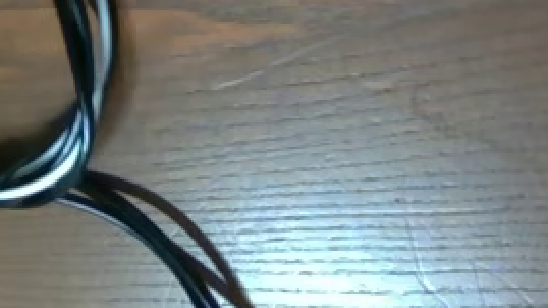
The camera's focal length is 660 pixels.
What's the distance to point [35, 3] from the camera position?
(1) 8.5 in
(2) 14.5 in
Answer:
1
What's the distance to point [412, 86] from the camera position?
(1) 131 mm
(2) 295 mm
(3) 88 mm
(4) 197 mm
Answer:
4
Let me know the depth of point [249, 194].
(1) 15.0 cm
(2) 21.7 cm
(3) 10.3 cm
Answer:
2
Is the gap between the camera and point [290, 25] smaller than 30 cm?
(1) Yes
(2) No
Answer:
1
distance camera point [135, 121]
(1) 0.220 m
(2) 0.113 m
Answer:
1
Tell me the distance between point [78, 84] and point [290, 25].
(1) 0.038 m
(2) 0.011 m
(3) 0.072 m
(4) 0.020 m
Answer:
3
